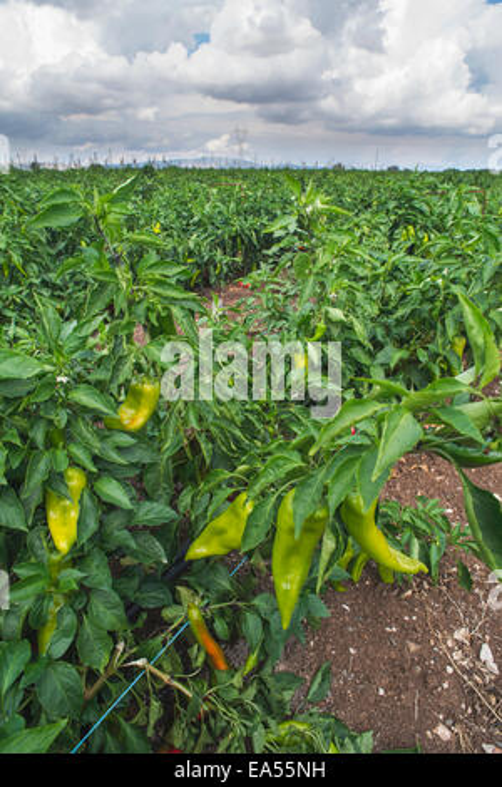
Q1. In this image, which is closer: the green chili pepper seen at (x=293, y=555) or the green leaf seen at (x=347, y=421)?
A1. the green leaf

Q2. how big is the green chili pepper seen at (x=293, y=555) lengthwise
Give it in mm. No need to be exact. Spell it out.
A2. one hundred thirty-four millimetres

